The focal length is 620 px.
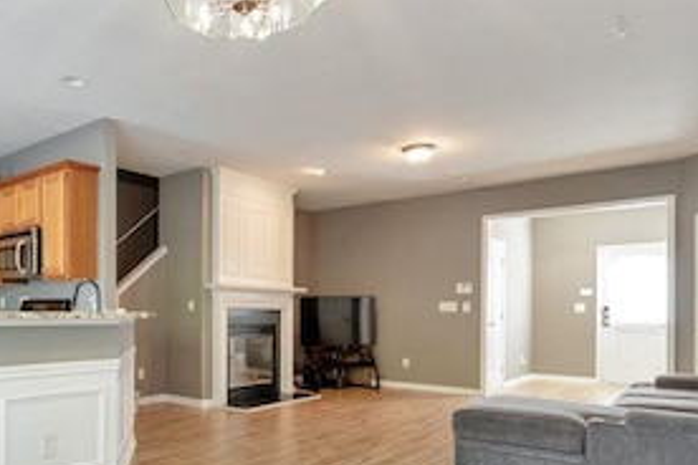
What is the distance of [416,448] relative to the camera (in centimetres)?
486

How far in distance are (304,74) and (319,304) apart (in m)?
4.97

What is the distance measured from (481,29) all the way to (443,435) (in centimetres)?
322

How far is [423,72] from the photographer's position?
4414 mm

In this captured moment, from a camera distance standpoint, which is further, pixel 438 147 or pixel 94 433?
pixel 438 147

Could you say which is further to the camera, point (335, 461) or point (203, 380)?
point (203, 380)

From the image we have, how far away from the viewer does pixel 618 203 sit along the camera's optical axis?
7757mm

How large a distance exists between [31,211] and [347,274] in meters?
5.20

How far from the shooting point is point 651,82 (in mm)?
4974

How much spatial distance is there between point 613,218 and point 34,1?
898cm

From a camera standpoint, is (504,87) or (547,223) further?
(547,223)

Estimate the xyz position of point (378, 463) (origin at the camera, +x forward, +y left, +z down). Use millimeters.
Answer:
(4300, -159, 1609)

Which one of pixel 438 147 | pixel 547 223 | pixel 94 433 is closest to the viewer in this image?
pixel 94 433

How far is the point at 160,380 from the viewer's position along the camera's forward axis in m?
6.75

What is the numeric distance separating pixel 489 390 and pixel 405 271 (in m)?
1.85

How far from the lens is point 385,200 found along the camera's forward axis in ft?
30.0

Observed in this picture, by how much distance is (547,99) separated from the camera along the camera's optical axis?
519 cm

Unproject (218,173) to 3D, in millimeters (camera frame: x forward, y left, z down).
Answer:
(6774, 1487, -640)

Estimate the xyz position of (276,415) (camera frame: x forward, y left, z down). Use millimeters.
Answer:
(6114, 763, 1867)

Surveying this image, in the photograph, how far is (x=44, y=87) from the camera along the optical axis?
4.03m

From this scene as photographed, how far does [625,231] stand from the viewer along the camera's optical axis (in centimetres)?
1020

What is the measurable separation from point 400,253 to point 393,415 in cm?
300

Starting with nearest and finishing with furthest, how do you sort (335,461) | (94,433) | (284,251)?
(94,433) → (335,461) → (284,251)
